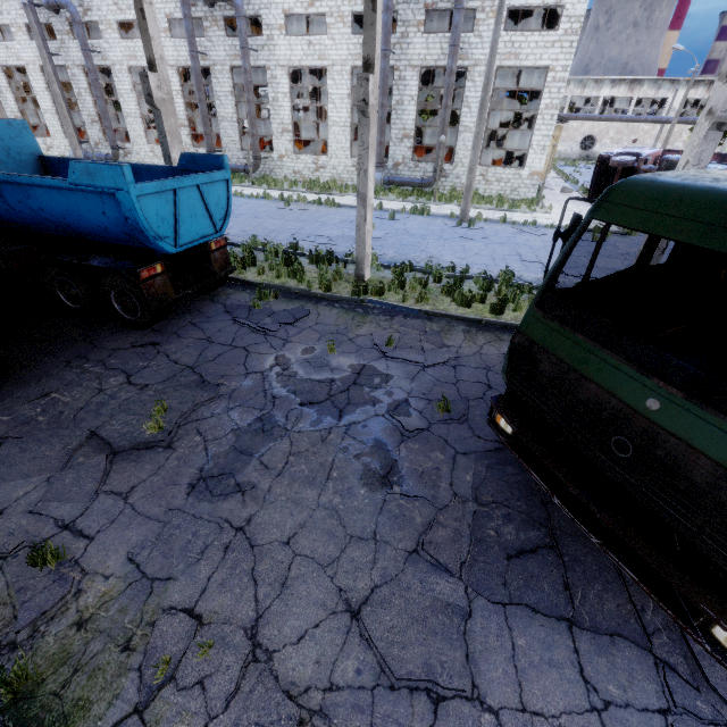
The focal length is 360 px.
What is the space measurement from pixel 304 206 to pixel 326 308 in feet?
42.2

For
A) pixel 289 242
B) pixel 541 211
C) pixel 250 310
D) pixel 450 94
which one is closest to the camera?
pixel 250 310

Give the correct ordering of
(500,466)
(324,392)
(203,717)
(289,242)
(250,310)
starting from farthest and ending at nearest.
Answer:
(289,242) → (250,310) → (324,392) → (500,466) → (203,717)

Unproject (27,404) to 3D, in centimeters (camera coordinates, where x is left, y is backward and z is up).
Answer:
(534, -578, -66)

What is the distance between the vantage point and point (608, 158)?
22.0 meters

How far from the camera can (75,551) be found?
3949mm

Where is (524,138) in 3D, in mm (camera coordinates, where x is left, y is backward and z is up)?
(-16126, -36469, 22622)

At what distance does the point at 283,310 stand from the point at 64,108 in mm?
24559

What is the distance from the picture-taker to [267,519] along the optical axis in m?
4.34

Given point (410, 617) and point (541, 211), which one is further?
point (541, 211)

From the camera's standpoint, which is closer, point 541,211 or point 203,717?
point 203,717

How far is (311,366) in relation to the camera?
7.07 m

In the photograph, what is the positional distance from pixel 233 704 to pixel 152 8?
13970 millimetres

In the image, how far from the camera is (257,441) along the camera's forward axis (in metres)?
5.39

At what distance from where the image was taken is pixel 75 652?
10.6ft

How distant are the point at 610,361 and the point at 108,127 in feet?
130

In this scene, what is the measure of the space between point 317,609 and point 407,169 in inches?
1074

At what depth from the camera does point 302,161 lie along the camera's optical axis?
89.6 ft

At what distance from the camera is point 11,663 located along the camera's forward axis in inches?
124

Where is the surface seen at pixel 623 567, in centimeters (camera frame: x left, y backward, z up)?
(-214, -299, -168)

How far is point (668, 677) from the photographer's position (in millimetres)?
3184

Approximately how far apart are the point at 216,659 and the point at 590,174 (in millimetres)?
50583

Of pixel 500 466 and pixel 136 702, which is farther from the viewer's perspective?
pixel 500 466
